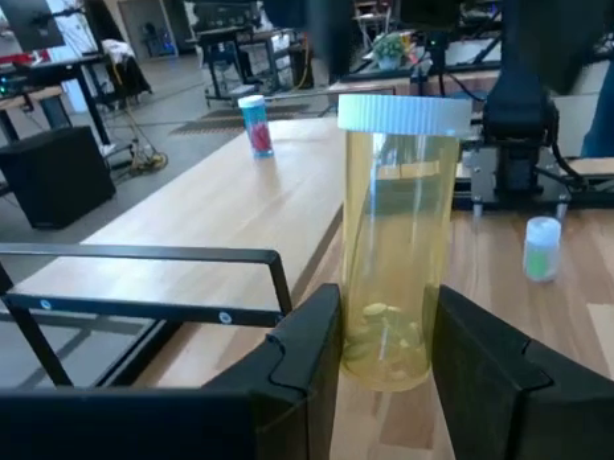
Prompt: I want to know how far the point at x=140, y=189 is from the camera.
Response: 3.23 m or so.

Prompt: I'd like the distance from the camera to the point at x=9, y=62.
Response: Maybe 3.42 m.

Prompt: Which is closest to the camera between the point at x=424, y=444 and the point at x=221, y=37?
Response: The closer one is the point at x=424, y=444.

Prompt: Answer this for the image: the point at x=73, y=346 closer to the camera than the point at x=86, y=64? Return a boolean.
Response: true

